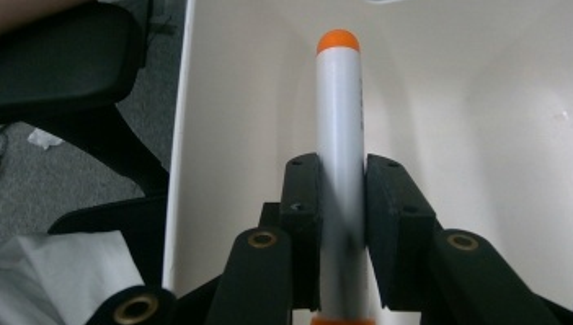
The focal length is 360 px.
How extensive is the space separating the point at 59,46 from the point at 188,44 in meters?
0.238

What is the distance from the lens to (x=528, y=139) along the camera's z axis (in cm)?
19.3

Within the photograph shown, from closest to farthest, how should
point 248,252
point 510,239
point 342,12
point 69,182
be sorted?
point 248,252 < point 342,12 < point 510,239 < point 69,182

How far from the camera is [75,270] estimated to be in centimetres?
33.4

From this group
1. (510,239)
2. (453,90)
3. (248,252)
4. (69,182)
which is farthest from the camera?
(69,182)

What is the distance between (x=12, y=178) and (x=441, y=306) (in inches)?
55.69

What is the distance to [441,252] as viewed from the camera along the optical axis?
0.210 ft

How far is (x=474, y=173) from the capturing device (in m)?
0.199

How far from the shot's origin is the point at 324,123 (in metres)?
0.103

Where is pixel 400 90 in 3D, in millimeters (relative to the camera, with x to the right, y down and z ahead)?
(70, -44, 212)

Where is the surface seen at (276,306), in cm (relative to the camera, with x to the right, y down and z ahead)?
(-0.1, 2.1, 5.3)

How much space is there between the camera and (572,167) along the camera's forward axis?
0.181 m

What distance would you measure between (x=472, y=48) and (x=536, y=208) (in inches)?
3.64

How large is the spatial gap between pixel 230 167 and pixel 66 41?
24.2 cm

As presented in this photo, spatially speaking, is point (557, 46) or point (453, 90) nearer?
point (557, 46)

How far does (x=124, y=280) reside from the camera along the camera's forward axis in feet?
1.066

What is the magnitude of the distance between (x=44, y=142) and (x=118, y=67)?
1113 mm

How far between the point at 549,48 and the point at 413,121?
79 mm

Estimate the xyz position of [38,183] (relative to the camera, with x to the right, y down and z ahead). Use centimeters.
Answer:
(-76.2, 6.5, 113.3)

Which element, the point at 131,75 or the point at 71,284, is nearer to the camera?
the point at 131,75

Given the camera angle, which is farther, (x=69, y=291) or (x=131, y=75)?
(x=69, y=291)

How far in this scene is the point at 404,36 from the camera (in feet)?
0.568

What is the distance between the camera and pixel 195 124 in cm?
9.0
